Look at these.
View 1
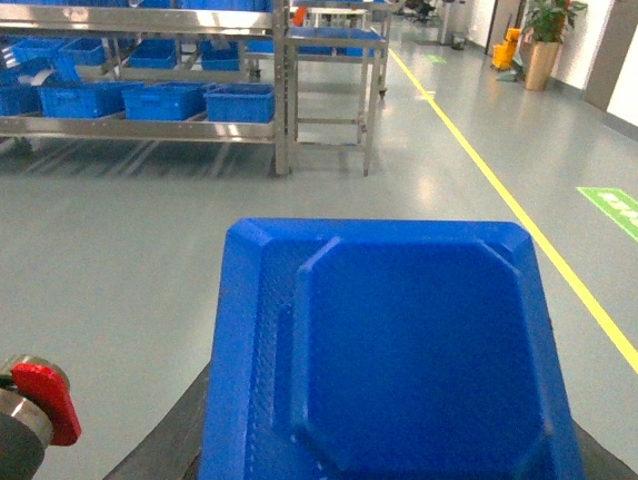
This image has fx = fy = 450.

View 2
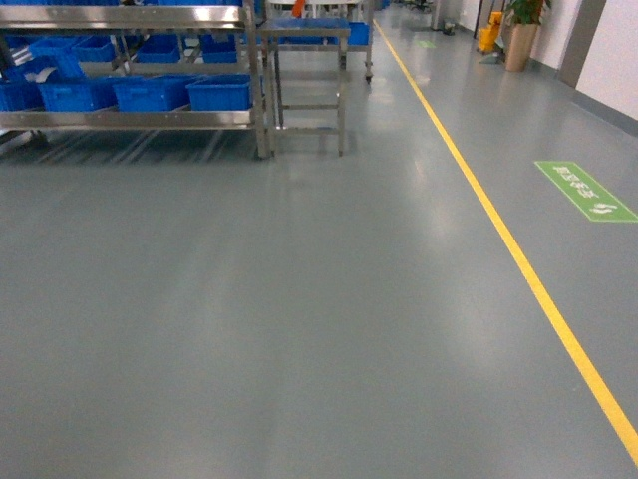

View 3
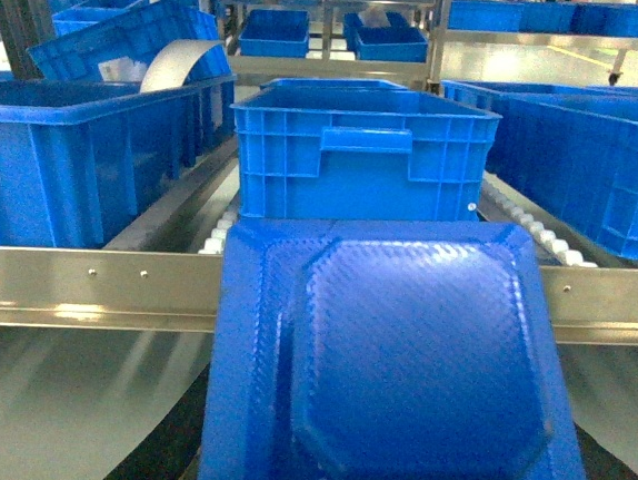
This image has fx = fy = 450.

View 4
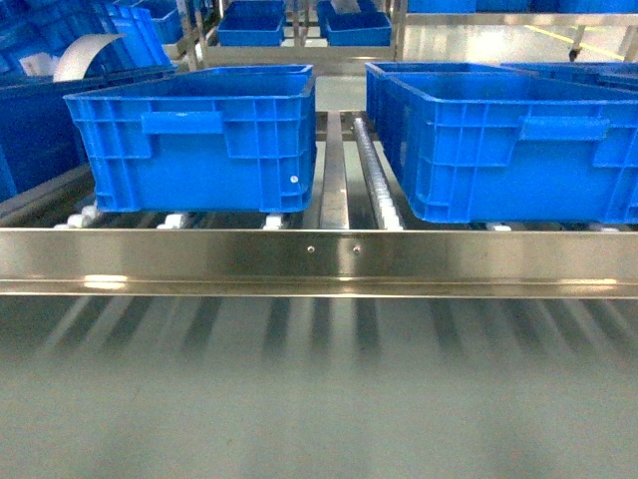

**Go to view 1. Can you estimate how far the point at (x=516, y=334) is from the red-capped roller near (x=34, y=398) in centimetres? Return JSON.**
{"result_cm": 43.9}

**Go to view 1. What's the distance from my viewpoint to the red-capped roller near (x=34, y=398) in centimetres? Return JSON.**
{"result_cm": 38.5}

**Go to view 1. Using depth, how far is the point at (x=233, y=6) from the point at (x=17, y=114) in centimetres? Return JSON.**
{"result_cm": 137.1}

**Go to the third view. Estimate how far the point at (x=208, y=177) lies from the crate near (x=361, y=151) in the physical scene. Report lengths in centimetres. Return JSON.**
{"result_cm": 37.5}

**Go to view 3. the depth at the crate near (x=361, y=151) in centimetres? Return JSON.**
{"result_cm": 52.6}

